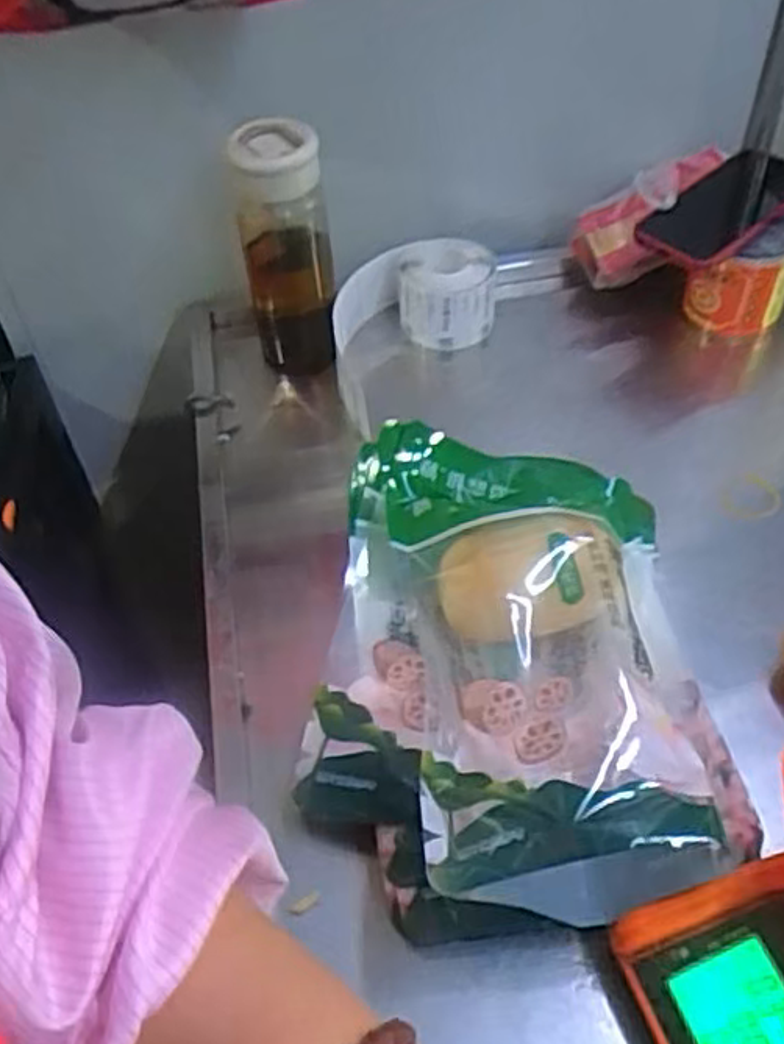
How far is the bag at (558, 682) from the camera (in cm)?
58.9
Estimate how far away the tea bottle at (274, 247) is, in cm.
80.0
